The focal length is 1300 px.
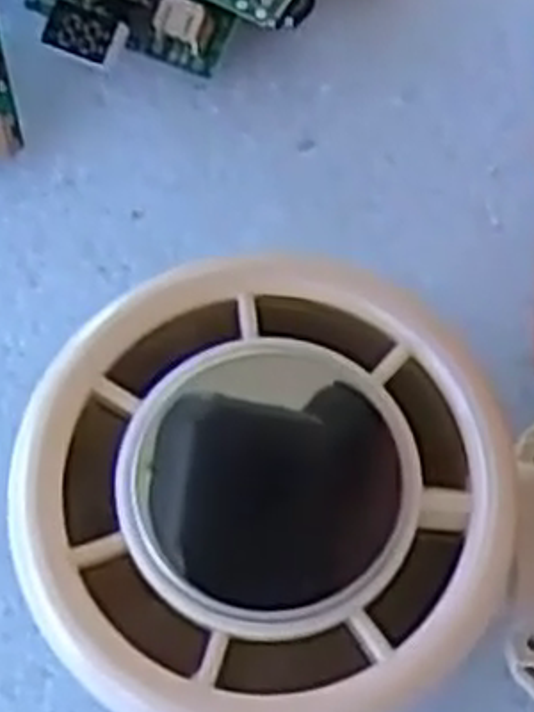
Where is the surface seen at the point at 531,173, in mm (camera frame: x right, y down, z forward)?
(43, -30, 210)

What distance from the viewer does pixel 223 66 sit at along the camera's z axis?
0.221 meters

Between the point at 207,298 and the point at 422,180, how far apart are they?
7.4 cm

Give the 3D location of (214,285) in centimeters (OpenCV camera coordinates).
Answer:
(-0.6, -0.8, 14.9)

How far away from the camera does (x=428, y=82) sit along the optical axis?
0.713 feet

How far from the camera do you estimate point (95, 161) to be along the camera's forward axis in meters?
0.220

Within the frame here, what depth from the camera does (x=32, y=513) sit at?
0.461ft

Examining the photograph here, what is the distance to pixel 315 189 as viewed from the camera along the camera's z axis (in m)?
0.212

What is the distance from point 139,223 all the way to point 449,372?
83 mm

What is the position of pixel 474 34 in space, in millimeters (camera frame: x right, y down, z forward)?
(36, -55, 220)

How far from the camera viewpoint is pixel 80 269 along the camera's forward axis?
213 millimetres

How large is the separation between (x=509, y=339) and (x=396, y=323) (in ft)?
0.188

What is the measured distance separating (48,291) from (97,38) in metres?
0.043

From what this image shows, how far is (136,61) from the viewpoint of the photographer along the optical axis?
0.225 metres

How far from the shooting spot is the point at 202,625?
0.137 meters

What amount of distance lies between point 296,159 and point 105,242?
0.111 ft

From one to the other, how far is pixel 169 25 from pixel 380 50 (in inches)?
1.40

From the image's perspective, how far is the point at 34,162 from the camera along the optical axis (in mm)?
221
